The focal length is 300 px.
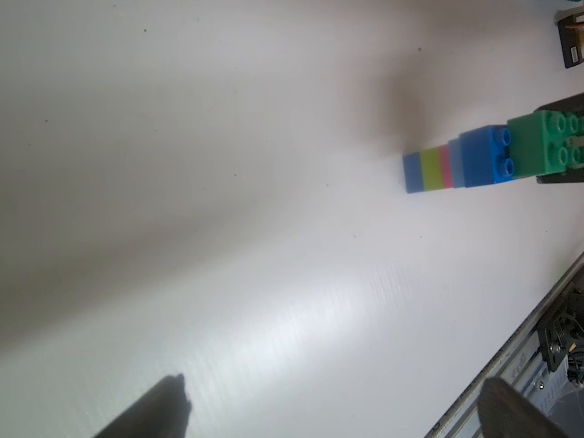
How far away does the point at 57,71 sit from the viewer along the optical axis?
0.513 ft

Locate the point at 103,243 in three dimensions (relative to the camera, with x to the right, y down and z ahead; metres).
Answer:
(-0.090, 0.011, 0.162)

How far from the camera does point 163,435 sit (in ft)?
0.288

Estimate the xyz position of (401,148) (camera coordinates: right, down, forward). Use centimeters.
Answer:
(9.6, -5.8, 25.1)

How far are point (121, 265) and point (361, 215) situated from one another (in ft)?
0.511

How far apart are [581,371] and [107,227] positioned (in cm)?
61.5

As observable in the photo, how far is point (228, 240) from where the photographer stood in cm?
18.7

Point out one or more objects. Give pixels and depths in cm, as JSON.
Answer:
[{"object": "stem", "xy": [425, 171], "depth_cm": 23.2}]

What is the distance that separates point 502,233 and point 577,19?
1.168 ft

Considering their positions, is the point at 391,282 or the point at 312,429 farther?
the point at 391,282

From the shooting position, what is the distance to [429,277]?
0.264 m

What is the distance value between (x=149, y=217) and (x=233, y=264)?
5.1cm

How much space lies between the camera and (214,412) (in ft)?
0.597

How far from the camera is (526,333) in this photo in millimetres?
337

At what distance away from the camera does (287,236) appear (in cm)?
20.4

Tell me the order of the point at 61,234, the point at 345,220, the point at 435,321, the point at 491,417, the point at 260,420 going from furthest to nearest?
1. the point at 435,321
2. the point at 345,220
3. the point at 260,420
4. the point at 61,234
5. the point at 491,417

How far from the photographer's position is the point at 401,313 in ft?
0.811

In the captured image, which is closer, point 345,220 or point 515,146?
point 515,146
